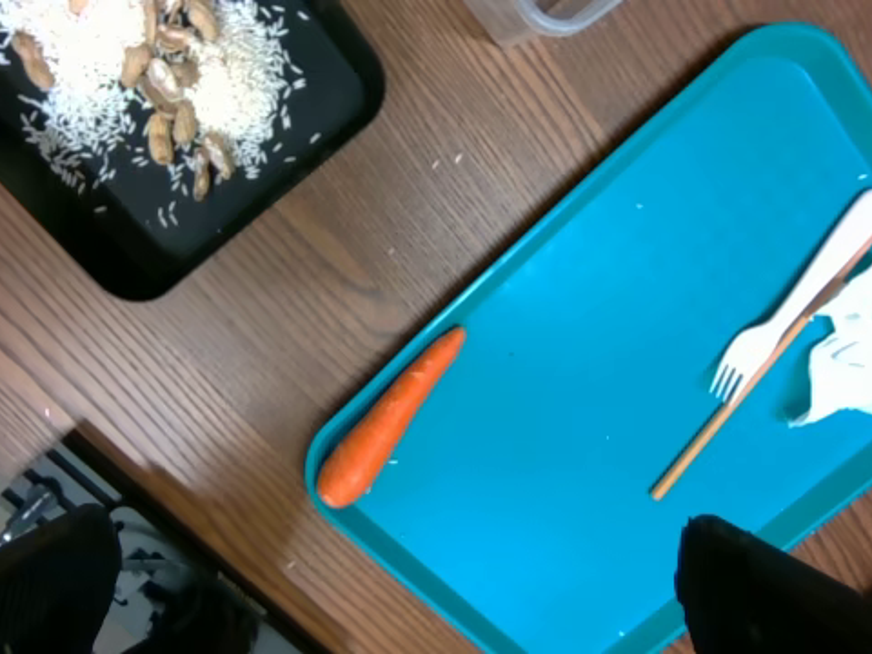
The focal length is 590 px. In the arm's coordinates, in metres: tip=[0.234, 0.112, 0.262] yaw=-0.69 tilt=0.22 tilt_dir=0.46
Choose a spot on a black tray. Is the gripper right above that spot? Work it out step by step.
Black tray: at (137, 255)
Spot straight below the gripper: (359, 271)
Gap right in the image: about -0.128 m
Gap up in the image: about 0.009 m
Image right, in the arm's axes = (cos(yaw), sin(yaw)) = (cos(-0.69), sin(-0.69)) = (0.771, -0.637)
Image up, in the arm's axes = (-sin(yaw), cos(yaw)) = (0.637, 0.771)
Move = gap right * image right + gap up * image up = -0.128 * (0.771, -0.637) + 0.009 * (0.637, 0.771) = (-0.093, 0.088) m
Target = tip + move = (0.234, 0.112) + (-0.093, 0.088) = (0.141, 0.200) m
Distance to move = sqrt((-0.093)^2 + 0.088^2) = 0.128 m
Lined up (within 0.02 m)? 0.128 >= 0.02, so no
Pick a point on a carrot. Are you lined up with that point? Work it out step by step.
Carrot: at (351, 469)
Spot straight below the gripper: (359, 271)
Gap right in the image: about -0.006 m
Gap up in the image: about -0.117 m
Image right, in the arm's axes = (cos(yaw), sin(yaw)) = (cos(-0.69), sin(-0.69)) = (0.771, -0.637)
Image up, in the arm's axes = (-sin(yaw), cos(yaw)) = (0.637, 0.771)
Move = gap right * image right + gap up * image up = -0.006 * (0.771, -0.637) + (-0.117) * (0.637, 0.771) = (-0.079, -0.086) m
Target = tip + move = (0.234, 0.112) + (-0.079, -0.086) = (0.155, 0.026) m
Distance to move = sqrt((-0.079)^2 + (-0.086)^2) = 0.117 m
Lined up (within 0.02 m)? 0.117 >= 0.02, so no
